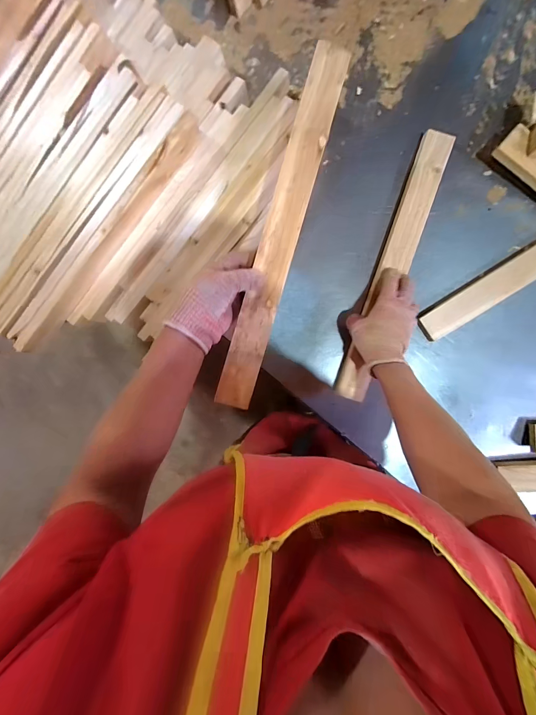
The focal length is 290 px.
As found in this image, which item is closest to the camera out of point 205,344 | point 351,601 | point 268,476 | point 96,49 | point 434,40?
point 351,601

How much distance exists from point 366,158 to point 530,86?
303 mm

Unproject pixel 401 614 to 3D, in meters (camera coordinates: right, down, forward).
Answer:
(0.078, 0.152, 0.177)

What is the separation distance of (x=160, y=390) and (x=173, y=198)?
0.380 meters

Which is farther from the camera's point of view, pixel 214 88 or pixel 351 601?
pixel 214 88

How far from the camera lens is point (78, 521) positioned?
254 millimetres

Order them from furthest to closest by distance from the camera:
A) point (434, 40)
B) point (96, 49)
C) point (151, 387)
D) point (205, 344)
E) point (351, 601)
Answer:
1. point (434, 40)
2. point (96, 49)
3. point (205, 344)
4. point (151, 387)
5. point (351, 601)

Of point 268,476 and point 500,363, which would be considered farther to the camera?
point 500,363

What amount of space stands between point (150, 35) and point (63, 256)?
440 millimetres

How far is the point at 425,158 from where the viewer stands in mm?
515

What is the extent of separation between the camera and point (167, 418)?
0.355m

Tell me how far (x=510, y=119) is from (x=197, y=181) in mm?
572

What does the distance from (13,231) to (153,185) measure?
265 millimetres

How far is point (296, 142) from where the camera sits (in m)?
0.393

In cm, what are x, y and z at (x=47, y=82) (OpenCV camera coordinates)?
(-38.7, -47.9, 48.7)

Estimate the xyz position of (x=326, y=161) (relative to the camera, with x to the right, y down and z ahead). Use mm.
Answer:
(108, -369, 545)

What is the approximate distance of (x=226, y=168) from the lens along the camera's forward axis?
51.6 cm

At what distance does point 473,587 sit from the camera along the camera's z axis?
0.166 metres

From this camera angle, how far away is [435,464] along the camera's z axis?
356 mm

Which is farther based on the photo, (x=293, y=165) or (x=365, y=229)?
(x=365, y=229)

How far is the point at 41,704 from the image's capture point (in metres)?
0.125

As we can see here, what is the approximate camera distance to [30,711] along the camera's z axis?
4.84 inches

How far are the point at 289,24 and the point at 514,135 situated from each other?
466 mm
